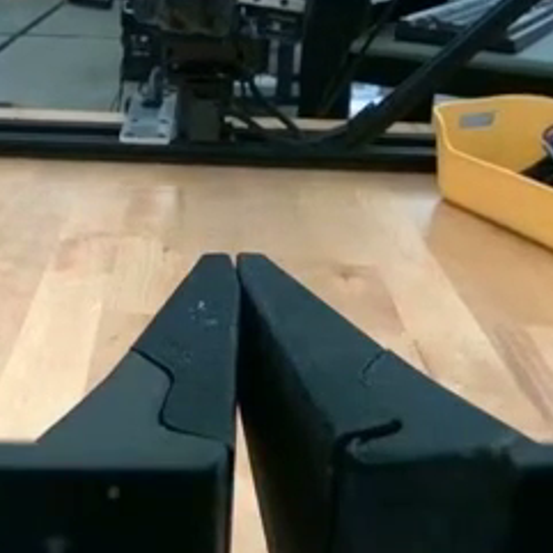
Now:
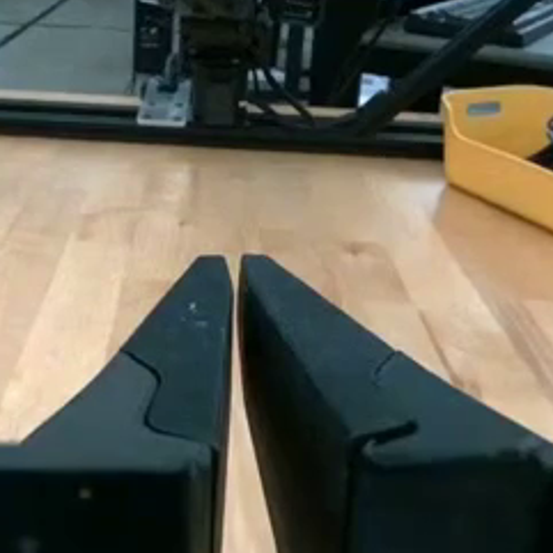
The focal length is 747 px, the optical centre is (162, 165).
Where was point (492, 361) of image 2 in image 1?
[492, 395]
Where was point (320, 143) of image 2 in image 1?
[309, 158]
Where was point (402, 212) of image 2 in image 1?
[395, 231]
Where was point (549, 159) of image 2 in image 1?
[545, 173]
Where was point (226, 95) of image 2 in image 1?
[211, 110]
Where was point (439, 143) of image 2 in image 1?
[432, 157]
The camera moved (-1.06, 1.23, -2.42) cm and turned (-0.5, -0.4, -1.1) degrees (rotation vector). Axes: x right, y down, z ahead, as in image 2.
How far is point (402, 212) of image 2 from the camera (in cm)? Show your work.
Same point in image 1: (395, 231)
Lens distortion: small
Corrected for the turn = (395, 231) rotated by (0.5, 0.4, 1.1) degrees = (399, 229)
Parallax in y = 229 - 212 = 17 px
Pixels from centre = 229 - 165 = 64 px
Depth = (focal length × move down - pixels from centre × move ahead) / parallax = (747 × 1.23 - 64 × (-2.42)) / 17 = (918.81 - (-154.88)) / 17 = 1073.69 / 17 = 63.2 cm
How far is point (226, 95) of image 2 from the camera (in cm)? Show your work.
Same point in image 1: (211, 110)
Lens distortion: small
Corrected for the turn = (211, 110) rotated by (0.5, 0.4, 1.1) degrees = (217, 104)
Parallax in x = 217 - 226 = -9 px, too small to triangulate
Estimated depth ≈ 75.6 cm
